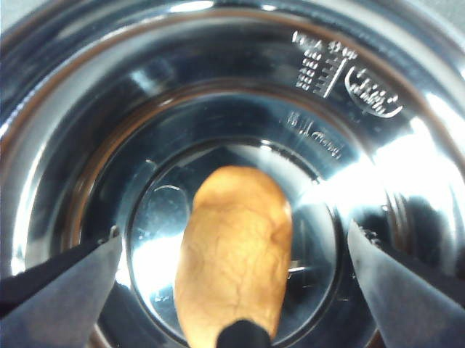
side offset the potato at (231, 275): 2 mm to the left
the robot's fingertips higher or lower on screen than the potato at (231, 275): higher
